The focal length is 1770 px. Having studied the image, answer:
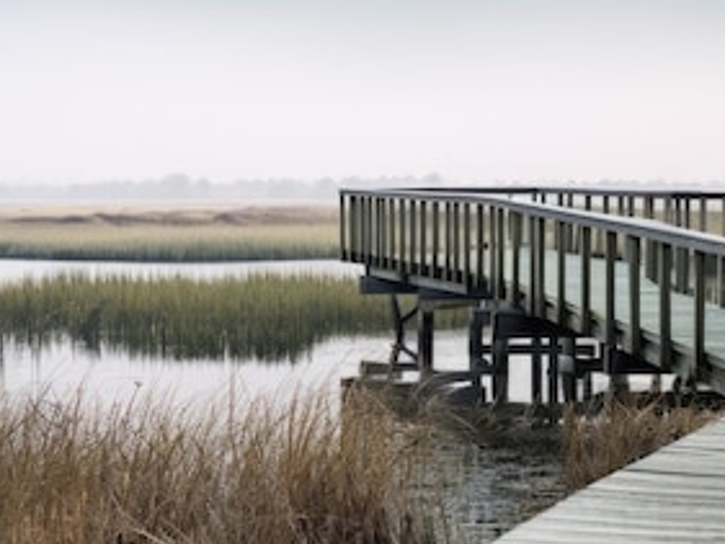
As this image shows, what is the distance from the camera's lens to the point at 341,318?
24324 mm

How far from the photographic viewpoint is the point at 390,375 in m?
19.7

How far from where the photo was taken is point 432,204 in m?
20.5

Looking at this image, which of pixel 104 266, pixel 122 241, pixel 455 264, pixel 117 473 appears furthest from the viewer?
pixel 122 241

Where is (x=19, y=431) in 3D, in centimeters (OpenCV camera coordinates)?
(-190, 89, 972)

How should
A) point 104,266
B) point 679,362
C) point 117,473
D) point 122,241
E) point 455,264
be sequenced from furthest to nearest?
point 122,241 > point 104,266 > point 455,264 > point 679,362 > point 117,473

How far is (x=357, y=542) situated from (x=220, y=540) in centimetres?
74

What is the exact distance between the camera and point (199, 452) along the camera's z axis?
7.86 m

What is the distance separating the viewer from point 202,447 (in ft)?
26.1

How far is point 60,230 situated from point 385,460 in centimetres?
4677

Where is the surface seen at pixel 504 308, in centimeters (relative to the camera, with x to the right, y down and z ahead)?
(132, 34, 1663)

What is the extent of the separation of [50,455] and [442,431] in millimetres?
5857

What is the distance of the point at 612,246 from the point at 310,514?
22.1 feet

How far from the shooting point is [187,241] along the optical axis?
46029 mm

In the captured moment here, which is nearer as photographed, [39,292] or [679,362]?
[679,362]

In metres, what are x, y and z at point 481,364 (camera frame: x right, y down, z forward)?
(1.25, 0.98, 18.76)

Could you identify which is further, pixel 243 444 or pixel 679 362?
pixel 679 362

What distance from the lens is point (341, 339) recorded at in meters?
22.9

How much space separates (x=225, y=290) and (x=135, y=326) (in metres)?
2.77

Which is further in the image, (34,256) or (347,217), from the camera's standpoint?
(34,256)

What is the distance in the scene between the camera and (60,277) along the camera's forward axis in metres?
27.3

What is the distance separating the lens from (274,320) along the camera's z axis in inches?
894

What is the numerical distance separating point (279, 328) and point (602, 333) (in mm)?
8802
